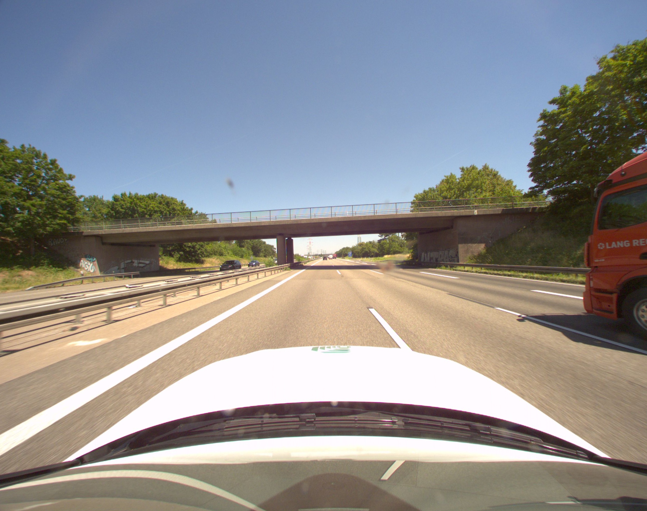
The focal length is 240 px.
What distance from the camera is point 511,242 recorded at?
2426cm

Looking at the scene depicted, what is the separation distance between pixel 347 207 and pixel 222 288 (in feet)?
62.7

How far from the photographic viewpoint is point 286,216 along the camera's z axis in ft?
96.4

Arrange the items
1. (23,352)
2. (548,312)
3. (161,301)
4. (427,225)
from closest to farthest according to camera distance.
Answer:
(23,352) < (548,312) < (161,301) < (427,225)

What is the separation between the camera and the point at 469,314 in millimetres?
6277

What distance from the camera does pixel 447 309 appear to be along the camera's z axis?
22.6 ft

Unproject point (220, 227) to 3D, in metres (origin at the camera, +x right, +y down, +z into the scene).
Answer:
(-13.34, -3.22, 29.94)

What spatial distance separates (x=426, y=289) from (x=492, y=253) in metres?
18.4

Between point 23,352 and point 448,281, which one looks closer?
point 23,352

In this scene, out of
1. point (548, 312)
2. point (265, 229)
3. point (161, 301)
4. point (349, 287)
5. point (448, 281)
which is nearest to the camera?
point (548, 312)

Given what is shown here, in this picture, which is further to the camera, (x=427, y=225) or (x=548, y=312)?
(x=427, y=225)

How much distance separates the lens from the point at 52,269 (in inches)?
1129

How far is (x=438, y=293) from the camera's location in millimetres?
9892

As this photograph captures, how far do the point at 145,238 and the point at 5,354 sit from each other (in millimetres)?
35239

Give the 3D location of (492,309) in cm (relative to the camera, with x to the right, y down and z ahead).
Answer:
(470, 155, 690)

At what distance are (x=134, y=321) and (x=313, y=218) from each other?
88.5 feet

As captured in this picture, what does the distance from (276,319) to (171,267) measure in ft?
173

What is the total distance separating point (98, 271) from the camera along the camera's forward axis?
3278 cm

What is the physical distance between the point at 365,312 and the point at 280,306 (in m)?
2.70

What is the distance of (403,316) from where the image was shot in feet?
20.1

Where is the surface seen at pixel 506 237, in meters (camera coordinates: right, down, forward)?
(19.86, -1.82, 26.90)

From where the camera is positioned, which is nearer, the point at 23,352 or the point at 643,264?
the point at 23,352

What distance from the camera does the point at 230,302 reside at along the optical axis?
8.34m
